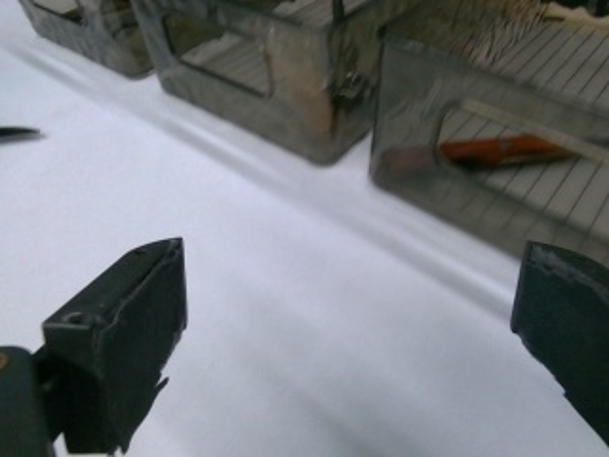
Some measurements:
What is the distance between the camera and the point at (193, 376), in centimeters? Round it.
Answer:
The point at (193, 376) sits about 16 centimeters away.
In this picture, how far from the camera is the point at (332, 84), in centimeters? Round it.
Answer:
Somewhere near 19 centimeters.
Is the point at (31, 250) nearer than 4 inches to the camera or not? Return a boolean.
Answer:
false
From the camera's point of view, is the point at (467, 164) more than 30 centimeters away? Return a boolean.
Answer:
false
